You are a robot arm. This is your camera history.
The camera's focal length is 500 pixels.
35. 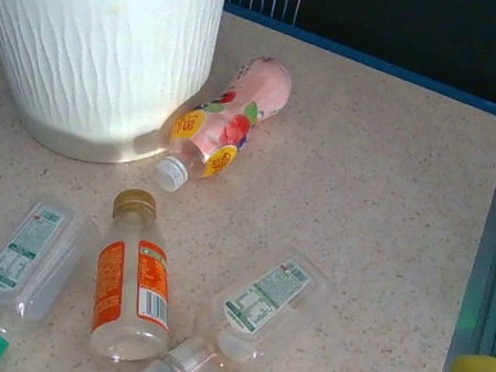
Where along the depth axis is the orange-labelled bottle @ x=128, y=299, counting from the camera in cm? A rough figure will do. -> approximately 36 centimeters
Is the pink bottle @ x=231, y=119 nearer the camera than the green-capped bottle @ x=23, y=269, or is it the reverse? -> the green-capped bottle
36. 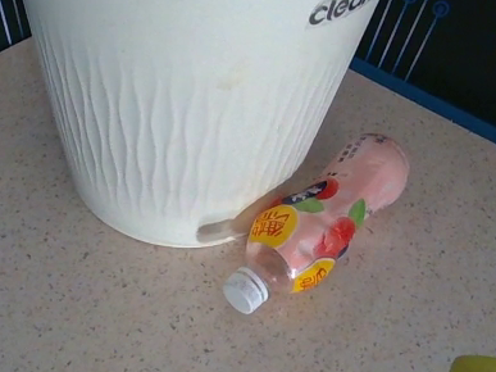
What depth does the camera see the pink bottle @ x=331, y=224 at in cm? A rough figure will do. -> approximately 39 centimeters
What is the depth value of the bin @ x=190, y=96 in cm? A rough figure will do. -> approximately 28 centimeters
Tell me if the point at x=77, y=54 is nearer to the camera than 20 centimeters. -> no
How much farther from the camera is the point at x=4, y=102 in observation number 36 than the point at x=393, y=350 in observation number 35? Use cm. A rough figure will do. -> 7 centimeters
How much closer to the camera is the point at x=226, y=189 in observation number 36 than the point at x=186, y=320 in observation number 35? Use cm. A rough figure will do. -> 6 centimeters
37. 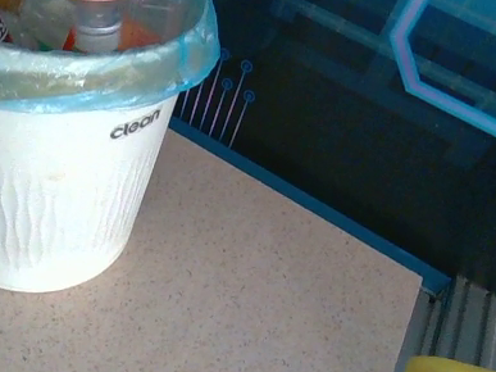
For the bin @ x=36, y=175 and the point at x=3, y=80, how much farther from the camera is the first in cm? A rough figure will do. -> approximately 8 centimeters
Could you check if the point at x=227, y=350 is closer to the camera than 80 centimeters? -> yes
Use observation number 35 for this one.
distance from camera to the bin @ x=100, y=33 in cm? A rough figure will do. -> approximately 40 centimeters
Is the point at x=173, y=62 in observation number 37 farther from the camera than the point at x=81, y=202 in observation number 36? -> no
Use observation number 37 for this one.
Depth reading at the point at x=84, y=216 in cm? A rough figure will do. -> approximately 43 centimeters
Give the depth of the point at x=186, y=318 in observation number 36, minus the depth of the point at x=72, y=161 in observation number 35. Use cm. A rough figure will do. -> -14 centimeters
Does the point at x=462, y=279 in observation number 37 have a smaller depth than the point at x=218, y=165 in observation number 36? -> no
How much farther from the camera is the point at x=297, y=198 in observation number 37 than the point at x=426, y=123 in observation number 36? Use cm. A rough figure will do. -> 15 centimeters
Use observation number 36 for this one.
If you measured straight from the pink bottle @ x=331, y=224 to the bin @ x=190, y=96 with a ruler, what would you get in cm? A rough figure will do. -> approximately 16 centimeters
